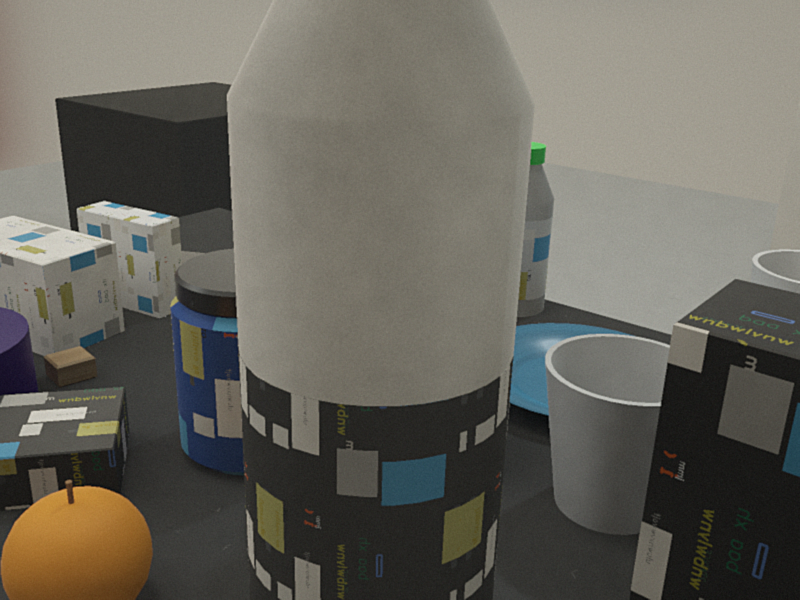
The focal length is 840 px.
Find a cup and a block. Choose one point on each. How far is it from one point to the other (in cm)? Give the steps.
Cup: pixel (604, 428), depth ~ 40.2 cm
Block: pixel (70, 366), depth ~ 56.1 cm
Offset across the image ~ 31.8 cm
Depth offset = 56.1 - 40.2 = 15.9 cm
Total distance = sqrt(offset across the image**2 + depth offset**2) = sqrt(31.8**2 + 15.9**2) = 35.6 cm
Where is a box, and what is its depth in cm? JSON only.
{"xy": [139, 253], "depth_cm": 66.3}
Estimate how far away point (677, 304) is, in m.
3.207
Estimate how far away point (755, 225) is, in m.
4.268
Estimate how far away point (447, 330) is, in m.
0.228
